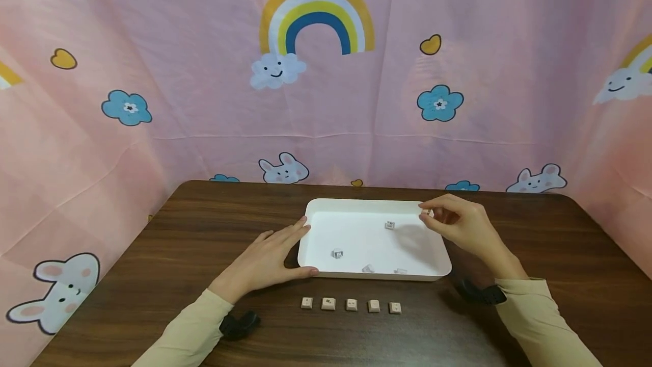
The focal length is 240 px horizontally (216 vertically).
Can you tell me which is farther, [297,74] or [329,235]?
[329,235]

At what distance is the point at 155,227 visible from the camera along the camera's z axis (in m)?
0.54

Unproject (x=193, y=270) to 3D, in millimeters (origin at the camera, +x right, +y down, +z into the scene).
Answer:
(-266, 182, 456)

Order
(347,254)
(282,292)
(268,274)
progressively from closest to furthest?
1. (268,274)
2. (282,292)
3. (347,254)

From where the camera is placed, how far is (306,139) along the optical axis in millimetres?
538

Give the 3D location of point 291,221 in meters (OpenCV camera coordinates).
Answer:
(-0.099, 0.095, 0.548)

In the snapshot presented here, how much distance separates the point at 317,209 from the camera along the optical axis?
52.4 centimetres

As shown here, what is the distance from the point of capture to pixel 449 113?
48.3 cm

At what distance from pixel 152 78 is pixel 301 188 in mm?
397

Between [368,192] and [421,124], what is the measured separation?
0.22m

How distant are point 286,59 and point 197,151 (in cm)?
33.8

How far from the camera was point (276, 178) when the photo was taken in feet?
2.09

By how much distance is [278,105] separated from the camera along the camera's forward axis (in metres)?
0.48

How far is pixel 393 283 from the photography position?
43.2cm

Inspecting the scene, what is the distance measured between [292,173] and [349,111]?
0.23 metres

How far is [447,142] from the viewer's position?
534 millimetres

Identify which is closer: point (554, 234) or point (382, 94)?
point (382, 94)

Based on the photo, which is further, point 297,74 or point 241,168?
point 241,168

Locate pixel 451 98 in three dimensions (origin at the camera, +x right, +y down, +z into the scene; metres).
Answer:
(0.218, -0.177, 0.462)

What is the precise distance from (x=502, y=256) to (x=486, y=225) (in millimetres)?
51

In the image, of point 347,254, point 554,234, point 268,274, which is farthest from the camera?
point 554,234

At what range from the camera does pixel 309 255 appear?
0.47 meters

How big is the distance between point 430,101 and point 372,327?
0.46 meters
